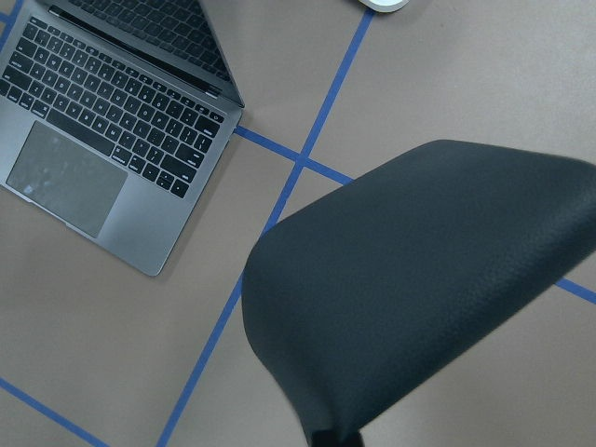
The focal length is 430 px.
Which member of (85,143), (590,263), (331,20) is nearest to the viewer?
(590,263)

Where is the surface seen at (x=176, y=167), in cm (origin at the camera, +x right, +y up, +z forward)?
(-13.5, 6.1, 47.7)

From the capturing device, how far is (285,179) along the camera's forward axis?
46.6 cm

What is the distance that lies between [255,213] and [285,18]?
0.708 feet

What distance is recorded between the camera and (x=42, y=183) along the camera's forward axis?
50.4 centimetres

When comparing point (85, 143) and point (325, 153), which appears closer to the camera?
point (325, 153)

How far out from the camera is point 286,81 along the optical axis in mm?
467

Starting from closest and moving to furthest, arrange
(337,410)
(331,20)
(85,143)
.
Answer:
(337,410)
(331,20)
(85,143)

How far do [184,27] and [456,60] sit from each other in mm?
299

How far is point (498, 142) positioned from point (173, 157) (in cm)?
34.4

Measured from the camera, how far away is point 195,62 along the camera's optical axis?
48.2 cm

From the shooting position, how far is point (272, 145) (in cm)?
46.9

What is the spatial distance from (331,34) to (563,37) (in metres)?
0.232

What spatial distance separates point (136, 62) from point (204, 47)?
0.081 metres

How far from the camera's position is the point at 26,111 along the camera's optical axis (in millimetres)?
509

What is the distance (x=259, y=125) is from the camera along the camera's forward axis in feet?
1.548

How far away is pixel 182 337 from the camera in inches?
18.99

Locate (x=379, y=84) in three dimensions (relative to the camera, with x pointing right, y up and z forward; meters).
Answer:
(0.085, 0.145, 0.452)

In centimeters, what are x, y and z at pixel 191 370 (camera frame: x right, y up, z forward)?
(-12.0, -16.6, 48.1)

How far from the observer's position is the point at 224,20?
0.479m

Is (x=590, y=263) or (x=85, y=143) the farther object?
(x=85, y=143)

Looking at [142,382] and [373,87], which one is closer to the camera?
[373,87]

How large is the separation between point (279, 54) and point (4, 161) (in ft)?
1.157
